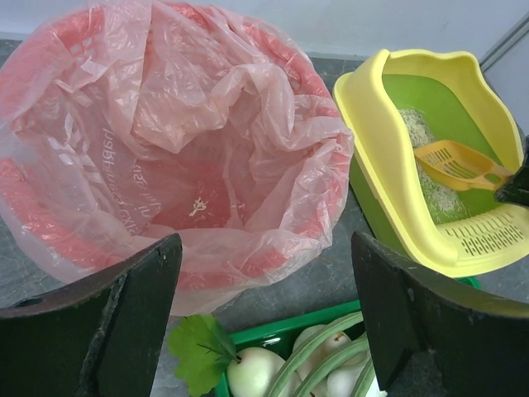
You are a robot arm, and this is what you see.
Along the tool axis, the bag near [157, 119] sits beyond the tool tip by 15.9 centimetres.
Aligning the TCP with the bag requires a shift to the left.
